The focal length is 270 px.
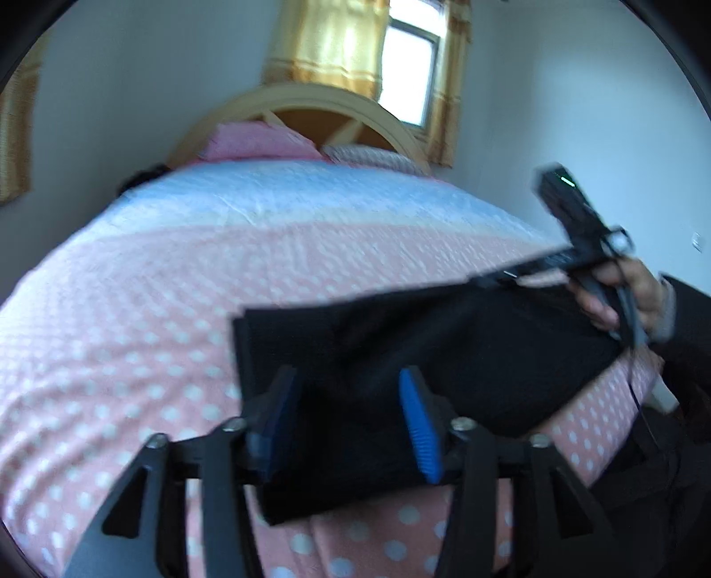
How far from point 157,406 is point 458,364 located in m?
0.19

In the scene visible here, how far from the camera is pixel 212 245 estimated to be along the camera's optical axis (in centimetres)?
29.9

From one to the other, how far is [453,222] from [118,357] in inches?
24.93

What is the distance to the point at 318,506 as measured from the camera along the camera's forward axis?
0.307ft

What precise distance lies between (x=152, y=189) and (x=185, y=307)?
700 mm

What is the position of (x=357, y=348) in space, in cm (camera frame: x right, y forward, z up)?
(0.7, 16.4, -2.7)

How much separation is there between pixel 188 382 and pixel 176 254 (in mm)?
195

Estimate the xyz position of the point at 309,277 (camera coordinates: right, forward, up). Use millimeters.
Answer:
(-36, 263, 26)

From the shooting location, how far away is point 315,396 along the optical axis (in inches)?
5.14

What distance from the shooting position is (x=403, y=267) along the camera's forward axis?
31.4cm

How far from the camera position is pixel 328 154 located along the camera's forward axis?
5.155 feet

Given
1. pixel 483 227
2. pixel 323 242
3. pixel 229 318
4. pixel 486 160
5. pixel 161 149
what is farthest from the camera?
pixel 486 160

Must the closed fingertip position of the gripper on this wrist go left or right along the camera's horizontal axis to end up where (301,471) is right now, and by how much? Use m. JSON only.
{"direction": "left", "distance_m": 0.019}

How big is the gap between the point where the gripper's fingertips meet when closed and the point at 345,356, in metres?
0.03

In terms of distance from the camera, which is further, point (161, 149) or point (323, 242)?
point (161, 149)

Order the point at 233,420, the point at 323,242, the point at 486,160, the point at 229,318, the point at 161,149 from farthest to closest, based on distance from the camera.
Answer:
the point at 486,160
the point at 161,149
the point at 323,242
the point at 229,318
the point at 233,420

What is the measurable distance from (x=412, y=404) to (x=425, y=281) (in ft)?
0.70

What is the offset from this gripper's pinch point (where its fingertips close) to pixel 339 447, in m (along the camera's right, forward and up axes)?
(-0.003, -0.019, -0.031)

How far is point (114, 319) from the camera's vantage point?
0.16 meters

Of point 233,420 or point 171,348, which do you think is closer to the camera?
point 233,420

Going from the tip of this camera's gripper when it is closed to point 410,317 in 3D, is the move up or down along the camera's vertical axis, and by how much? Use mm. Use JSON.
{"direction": "up", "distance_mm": 24}

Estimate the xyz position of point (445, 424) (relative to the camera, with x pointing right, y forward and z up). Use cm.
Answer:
(3.1, 7.7, -3.8)

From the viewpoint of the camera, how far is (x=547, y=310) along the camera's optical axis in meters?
0.25

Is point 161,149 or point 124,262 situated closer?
point 124,262

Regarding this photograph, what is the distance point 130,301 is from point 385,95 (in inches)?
88.18

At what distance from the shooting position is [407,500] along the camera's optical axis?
102 mm

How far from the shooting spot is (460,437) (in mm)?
69
